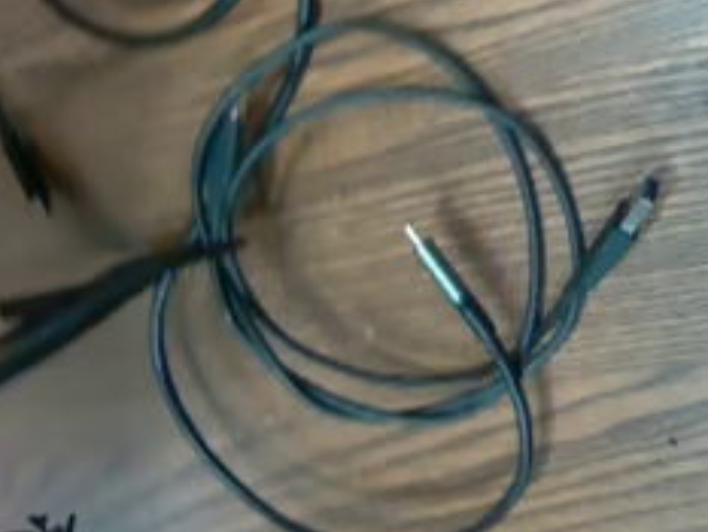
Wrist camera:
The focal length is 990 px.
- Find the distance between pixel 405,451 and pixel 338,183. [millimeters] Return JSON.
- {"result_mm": 103}
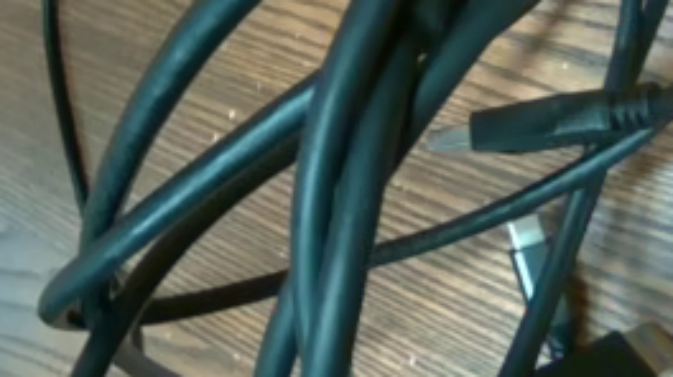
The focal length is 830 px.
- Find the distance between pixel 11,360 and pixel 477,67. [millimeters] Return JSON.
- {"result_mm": 246}
